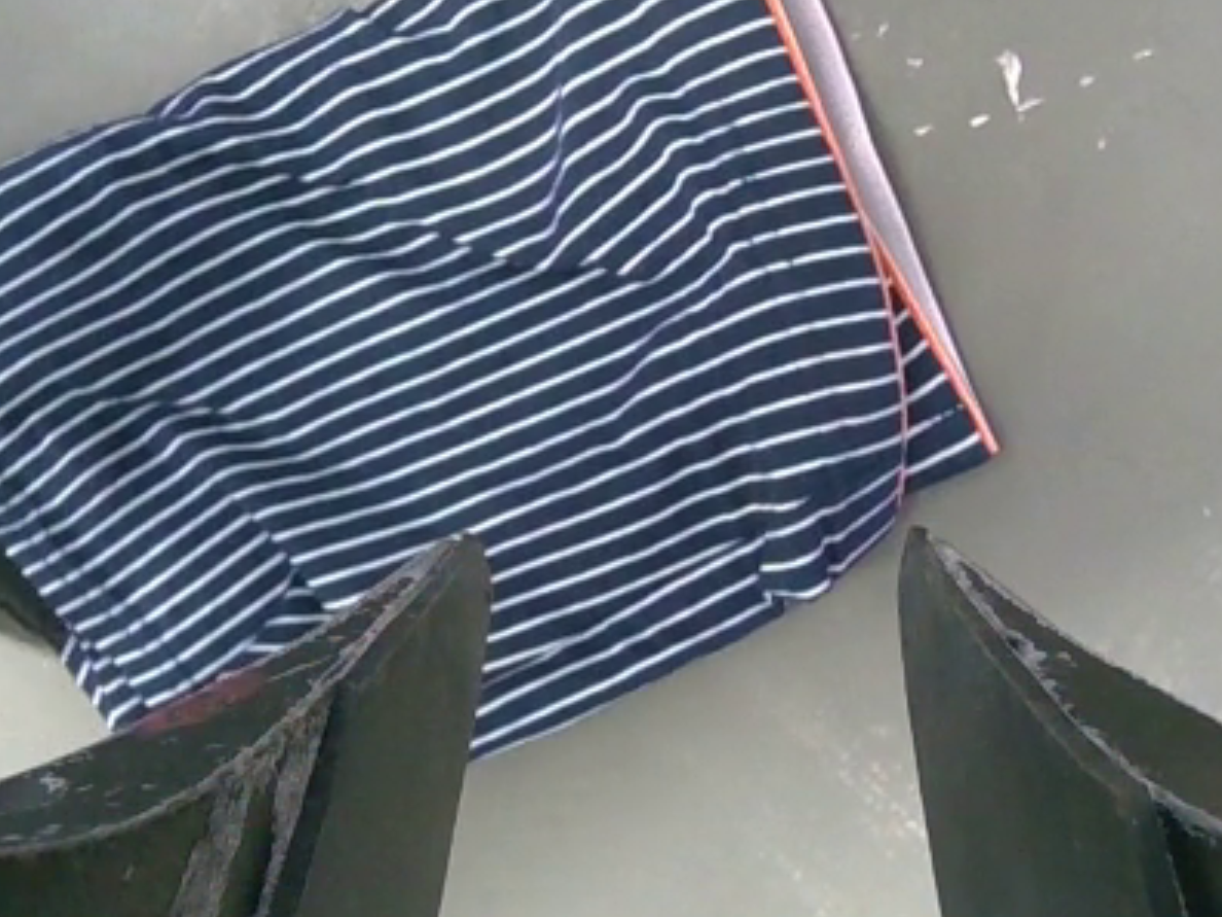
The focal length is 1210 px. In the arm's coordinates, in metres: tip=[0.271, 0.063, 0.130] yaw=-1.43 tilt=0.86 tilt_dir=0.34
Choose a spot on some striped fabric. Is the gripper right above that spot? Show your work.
Striped fabric: at (526, 257)
Spot straight below the gripper: (808, 486)
Offset right in the image: about -0.064 m
Offset up in the image: about 0.047 m
Image right, in the arm's axes = (cos(yaw), sin(yaw)) = (cos(-1.43), sin(-1.43)) = (0.140, -0.990)
Image up, in the arm's axes = (-sin(yaw), cos(yaw)) = (0.990, 0.140)
Move = offset right * image right + offset up * image up = -0.064 * (0.140, -0.990) + 0.047 * (0.990, 0.140) = (0.038, 0.070) m
Target = tip + move = (0.271, 0.063) + (0.038, 0.070) = (0.309, 0.133) m
Length of the move = sqrt(0.038^2 + 0.070^2) = 0.080 m
Lined up (within 0.02 m)? 0.080 >= 0.02, so no
